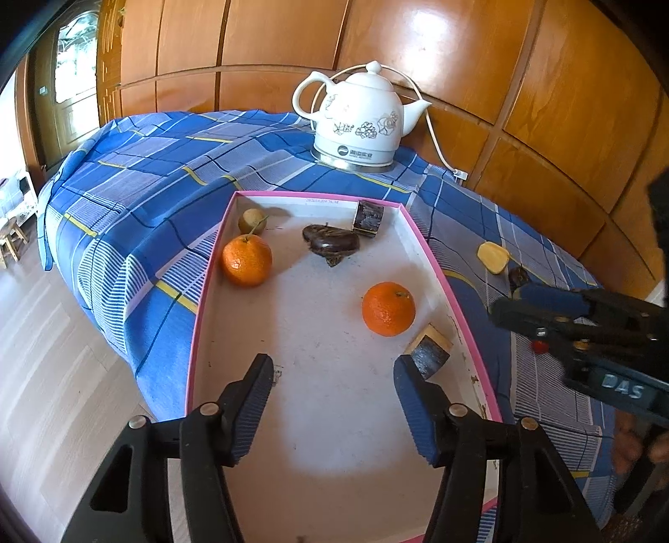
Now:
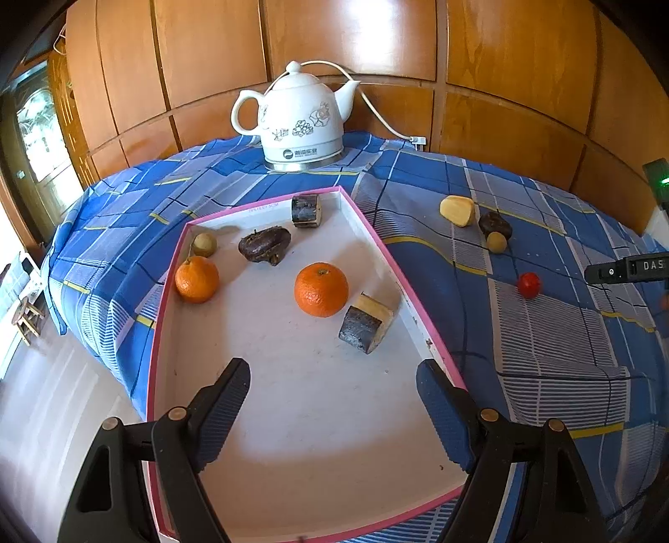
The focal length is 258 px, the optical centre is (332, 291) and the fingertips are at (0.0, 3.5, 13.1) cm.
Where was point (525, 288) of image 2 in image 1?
[539, 344]
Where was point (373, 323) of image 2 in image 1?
[442, 355]
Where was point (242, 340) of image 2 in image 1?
[294, 342]
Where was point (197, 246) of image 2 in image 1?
[246, 221]
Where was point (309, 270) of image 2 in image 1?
[385, 287]
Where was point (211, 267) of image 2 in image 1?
[268, 252]
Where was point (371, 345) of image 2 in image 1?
[433, 374]
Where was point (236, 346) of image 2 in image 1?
[287, 348]
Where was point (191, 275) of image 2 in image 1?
[248, 255]
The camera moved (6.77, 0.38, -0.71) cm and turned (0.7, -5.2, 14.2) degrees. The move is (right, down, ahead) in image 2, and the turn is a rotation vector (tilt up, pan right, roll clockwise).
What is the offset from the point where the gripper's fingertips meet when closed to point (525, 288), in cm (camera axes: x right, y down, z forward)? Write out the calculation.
Match in image 1: (539, 344)
Lens distortion: too large to triangulate
Estimated depth ~ 19.2 cm
Right of the camera ~ 18.2 cm
Down from the camera ~ -0.3 cm
From the fingertips = (right, down, depth) - fingertips = (18.2, -0.3, 19.2) - (0.0, 3.5, 13.1) = (18.2, -3.8, 6.1) cm
Would the fingertips close on that exact spot? no
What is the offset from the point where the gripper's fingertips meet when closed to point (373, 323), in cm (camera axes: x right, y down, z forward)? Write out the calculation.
Match in image 1: (442, 355)
Lens distortion: too large to triangulate
Estimated depth ~ 15.0 cm
Right of the camera = (x - centre x) * depth / focal length = (373 - 332) * 15.0 / 258 = 2.4 cm
Down from the camera = (y - centre y) * depth / focal length = (323 - 291) * 15.0 / 258 = 1.9 cm
From the fingertips = (right, down, depth) - fingertips = (2.4, 1.9, 15.0) - (0.0, 3.5, 13.1) = (2.4, -1.6, 1.9) cm
Would the fingertips close on that exact spot? no
